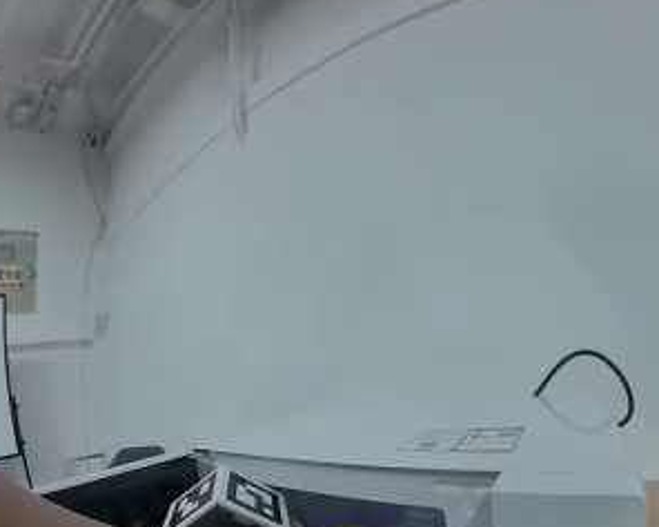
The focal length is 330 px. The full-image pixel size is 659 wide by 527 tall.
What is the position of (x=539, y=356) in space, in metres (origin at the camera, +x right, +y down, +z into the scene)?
(0.417, 0.172, 0.566)

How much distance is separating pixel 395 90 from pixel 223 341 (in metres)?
0.97

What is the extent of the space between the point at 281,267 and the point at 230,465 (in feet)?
2.59

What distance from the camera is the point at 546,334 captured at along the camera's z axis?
1.861ft

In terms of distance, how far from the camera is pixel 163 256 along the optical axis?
1.60 m

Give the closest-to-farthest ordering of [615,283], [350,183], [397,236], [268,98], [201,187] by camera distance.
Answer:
[615,283], [397,236], [350,183], [268,98], [201,187]

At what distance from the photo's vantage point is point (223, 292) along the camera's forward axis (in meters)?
1.25

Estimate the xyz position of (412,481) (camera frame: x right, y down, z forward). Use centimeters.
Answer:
(4.7, 13.5, 17.6)

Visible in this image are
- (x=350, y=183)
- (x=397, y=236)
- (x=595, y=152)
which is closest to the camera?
(x=595, y=152)

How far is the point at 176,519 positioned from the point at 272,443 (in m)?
0.13

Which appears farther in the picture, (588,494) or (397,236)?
(397,236)

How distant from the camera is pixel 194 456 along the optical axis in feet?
1.05

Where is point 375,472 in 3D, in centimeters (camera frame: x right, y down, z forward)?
(2.5, 13.9, 19.6)

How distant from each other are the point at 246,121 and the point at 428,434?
53.73 inches

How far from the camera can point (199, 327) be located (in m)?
1.33

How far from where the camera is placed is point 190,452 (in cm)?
32.7

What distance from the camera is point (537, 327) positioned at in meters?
0.58

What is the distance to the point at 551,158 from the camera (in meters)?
0.64

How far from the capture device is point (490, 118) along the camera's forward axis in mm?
742

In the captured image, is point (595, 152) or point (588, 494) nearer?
point (588, 494)

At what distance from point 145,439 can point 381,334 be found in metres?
1.57

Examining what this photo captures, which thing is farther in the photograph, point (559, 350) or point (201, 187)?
point (201, 187)

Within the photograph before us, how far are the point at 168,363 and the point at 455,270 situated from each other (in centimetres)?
132.7
